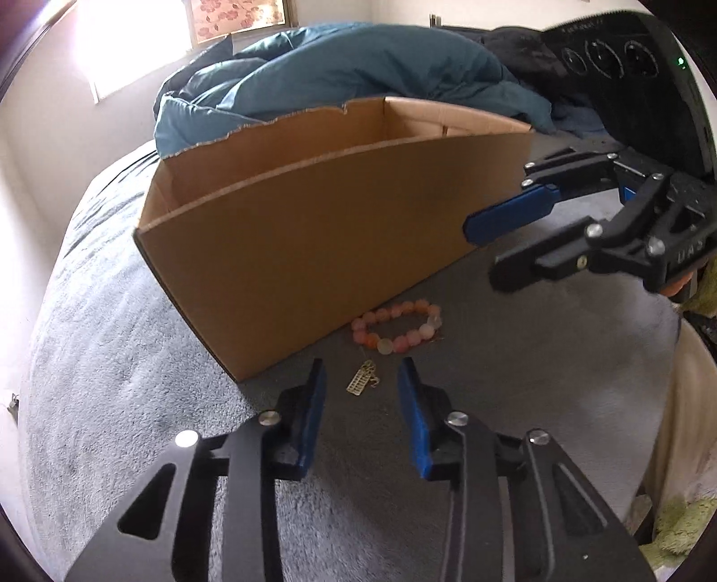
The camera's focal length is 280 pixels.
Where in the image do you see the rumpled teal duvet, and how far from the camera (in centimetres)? (358,72), 40.0 centimetres
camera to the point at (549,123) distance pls 58.5 centimetres
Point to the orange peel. no orange peel in view
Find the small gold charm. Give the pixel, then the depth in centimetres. (362,384), 15.0 centimetres
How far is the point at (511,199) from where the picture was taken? 12.1 centimetres
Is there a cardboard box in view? yes
